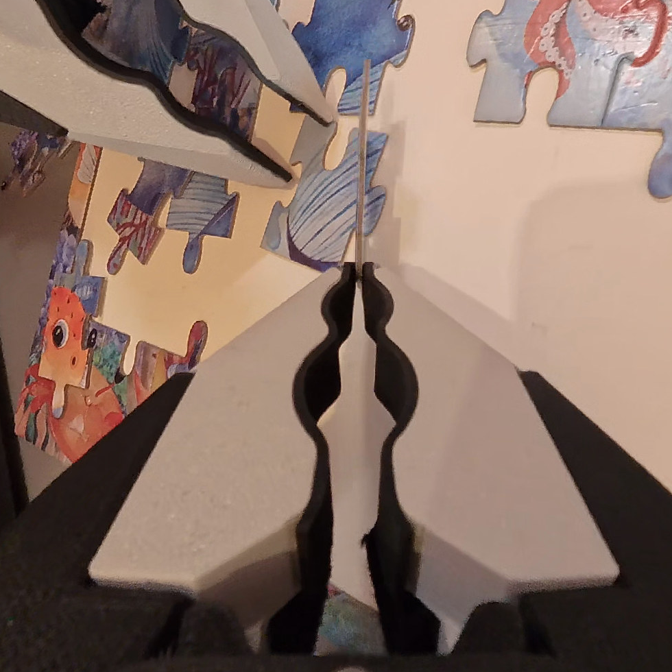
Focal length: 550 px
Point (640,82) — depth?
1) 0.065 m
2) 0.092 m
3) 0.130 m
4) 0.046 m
3)
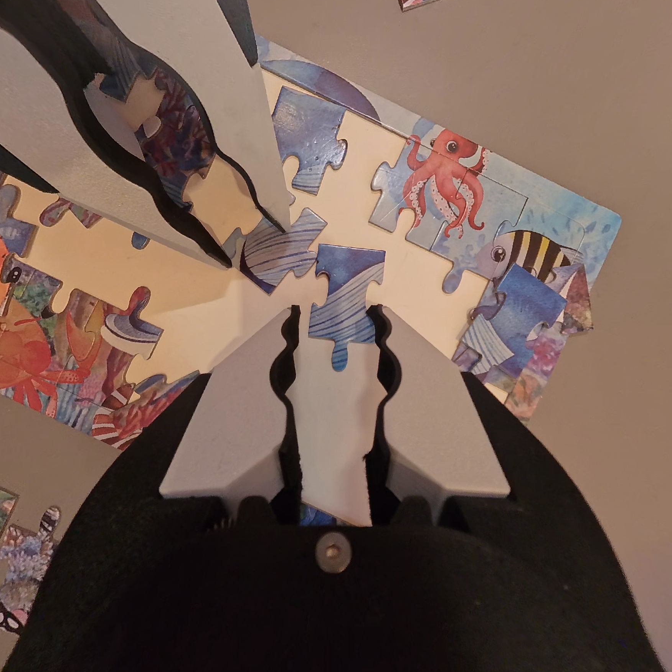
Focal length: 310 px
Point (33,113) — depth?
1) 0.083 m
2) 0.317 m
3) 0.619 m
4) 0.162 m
1)
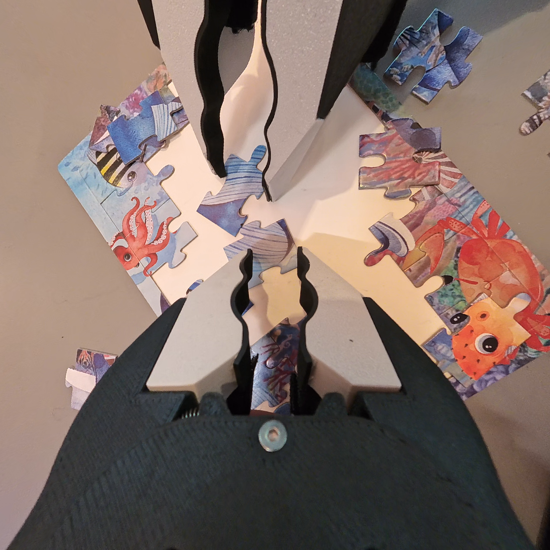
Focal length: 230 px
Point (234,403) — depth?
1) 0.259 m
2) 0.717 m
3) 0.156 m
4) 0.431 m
3)
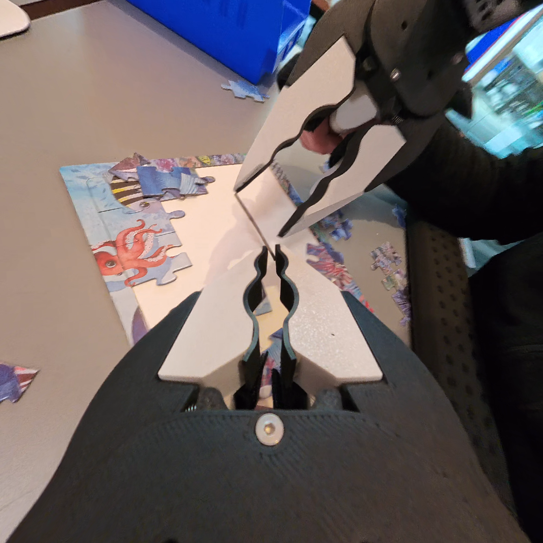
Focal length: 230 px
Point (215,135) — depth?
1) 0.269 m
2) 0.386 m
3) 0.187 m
1)
